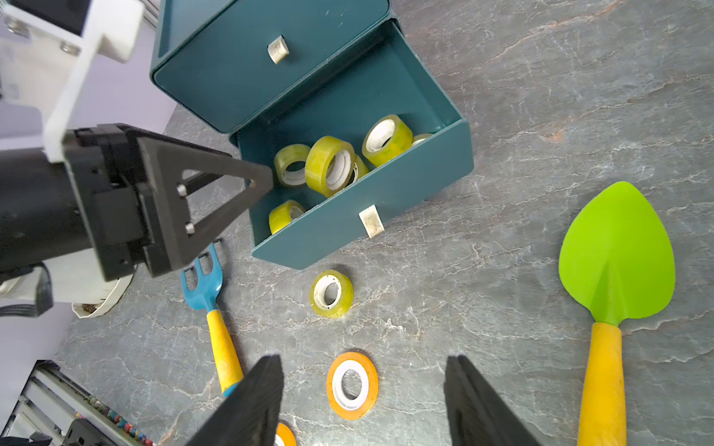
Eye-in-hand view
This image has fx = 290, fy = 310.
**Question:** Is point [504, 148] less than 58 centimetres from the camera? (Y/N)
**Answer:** Y

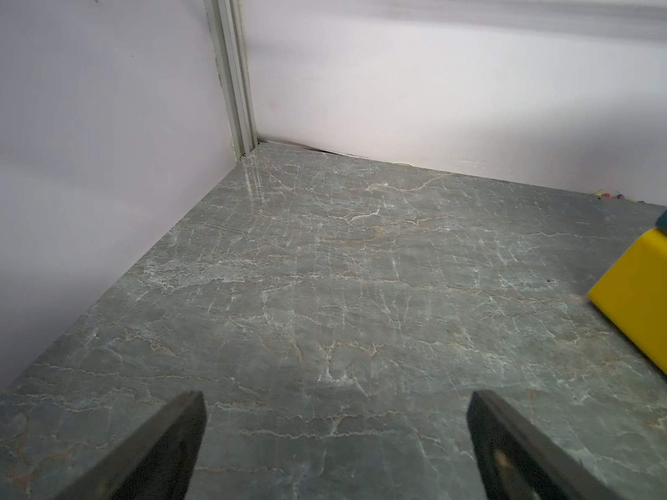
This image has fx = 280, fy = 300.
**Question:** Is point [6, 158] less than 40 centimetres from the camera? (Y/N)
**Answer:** Y

